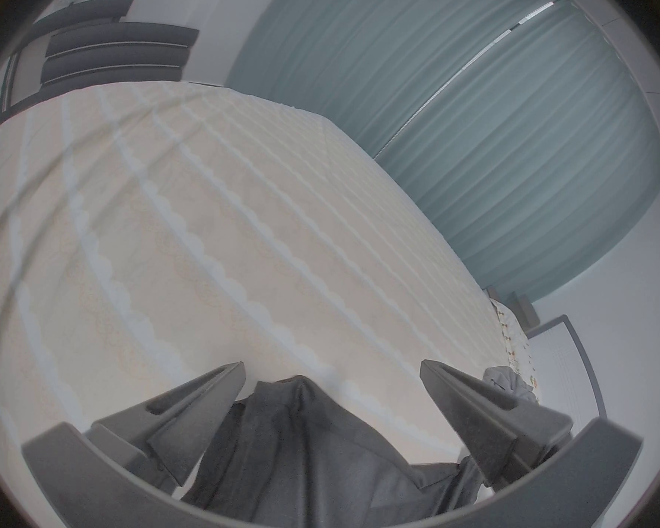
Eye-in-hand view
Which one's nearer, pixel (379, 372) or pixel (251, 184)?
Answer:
pixel (379, 372)
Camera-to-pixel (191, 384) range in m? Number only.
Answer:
0.06
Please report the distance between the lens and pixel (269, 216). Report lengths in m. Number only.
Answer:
0.23
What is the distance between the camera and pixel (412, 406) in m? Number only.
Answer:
0.19
